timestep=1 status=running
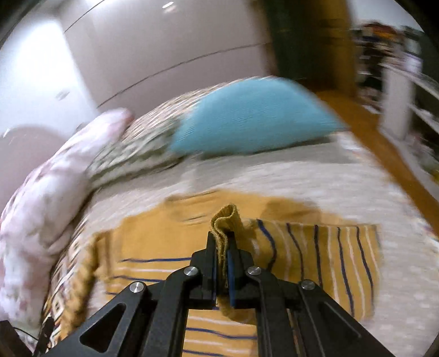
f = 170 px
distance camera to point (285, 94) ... 35.7cm
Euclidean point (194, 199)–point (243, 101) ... 25.8cm
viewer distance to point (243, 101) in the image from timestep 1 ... 38.5cm
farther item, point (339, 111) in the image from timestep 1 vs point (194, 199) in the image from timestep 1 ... point (339, 111) in the image from timestep 1
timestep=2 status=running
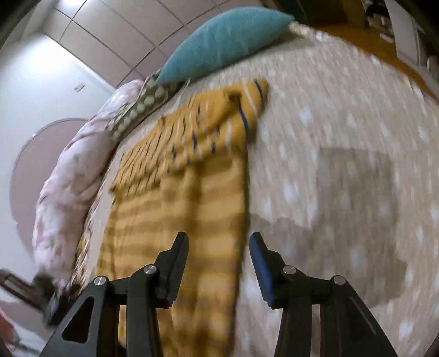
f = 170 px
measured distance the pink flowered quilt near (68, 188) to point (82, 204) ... 10.5cm
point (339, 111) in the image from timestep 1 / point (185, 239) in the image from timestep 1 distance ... 193.8cm
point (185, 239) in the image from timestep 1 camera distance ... 30.9cm
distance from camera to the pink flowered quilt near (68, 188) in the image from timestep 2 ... 50.8cm
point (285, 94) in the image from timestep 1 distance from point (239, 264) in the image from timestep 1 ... 39.5cm
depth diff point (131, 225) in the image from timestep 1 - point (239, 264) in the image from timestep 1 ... 29.1cm
